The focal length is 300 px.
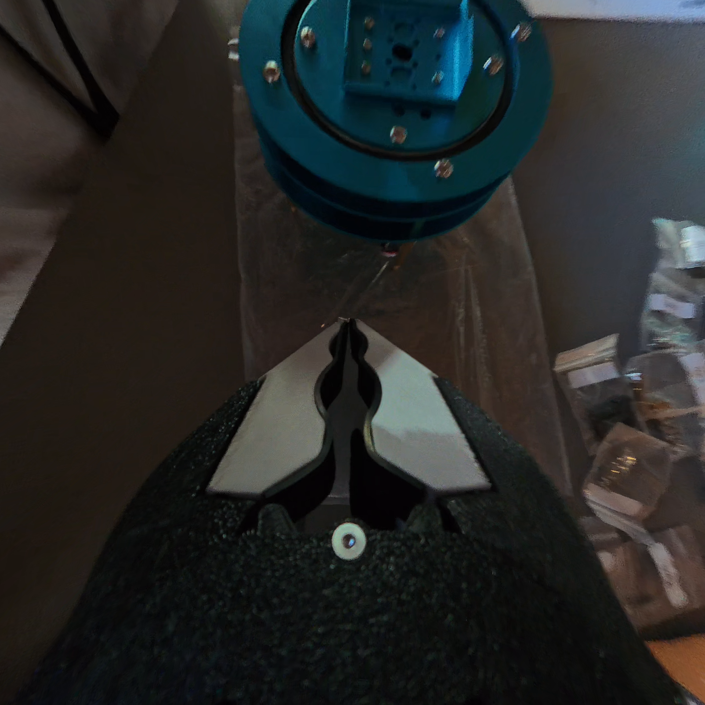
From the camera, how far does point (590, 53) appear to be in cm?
21.6

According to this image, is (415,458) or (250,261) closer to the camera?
(415,458)

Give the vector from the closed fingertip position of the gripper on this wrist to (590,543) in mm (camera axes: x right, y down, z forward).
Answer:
(129, 118, 7)

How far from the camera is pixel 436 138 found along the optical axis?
0.356 ft

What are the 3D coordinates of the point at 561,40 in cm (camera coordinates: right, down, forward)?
(15.3, -22.8, 21.6)

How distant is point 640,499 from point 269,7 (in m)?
0.291

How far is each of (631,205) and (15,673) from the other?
0.422 metres

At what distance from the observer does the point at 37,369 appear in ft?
0.505

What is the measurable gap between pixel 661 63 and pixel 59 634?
50.6 cm

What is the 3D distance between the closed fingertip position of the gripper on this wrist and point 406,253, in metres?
0.059

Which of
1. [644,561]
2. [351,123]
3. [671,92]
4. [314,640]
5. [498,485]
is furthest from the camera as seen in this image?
[671,92]

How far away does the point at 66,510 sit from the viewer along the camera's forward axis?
0.474ft

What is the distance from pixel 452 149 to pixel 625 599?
239mm

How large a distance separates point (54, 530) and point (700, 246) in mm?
397

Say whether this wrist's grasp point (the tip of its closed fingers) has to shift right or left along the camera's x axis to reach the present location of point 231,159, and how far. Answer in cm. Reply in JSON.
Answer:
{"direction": "left", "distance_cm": 7.3}

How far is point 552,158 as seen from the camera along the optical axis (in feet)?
0.656

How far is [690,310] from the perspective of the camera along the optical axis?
19.1cm

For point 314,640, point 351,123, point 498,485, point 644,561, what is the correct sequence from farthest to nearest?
point 644,561 > point 351,123 > point 498,485 > point 314,640

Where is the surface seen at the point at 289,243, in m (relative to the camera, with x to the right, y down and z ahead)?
(-0.038, -0.065, 0.176)

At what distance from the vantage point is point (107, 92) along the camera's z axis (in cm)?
18.0

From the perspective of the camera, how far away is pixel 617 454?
0.168m

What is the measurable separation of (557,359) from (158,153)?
0.270 meters

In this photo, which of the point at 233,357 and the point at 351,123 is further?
the point at 233,357

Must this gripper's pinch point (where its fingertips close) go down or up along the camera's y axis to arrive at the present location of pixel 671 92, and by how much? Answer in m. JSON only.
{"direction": "up", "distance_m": 0.175}

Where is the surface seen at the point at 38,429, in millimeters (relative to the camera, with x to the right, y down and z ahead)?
(-159, 39, 149)

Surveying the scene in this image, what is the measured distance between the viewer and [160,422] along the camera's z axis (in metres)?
0.155
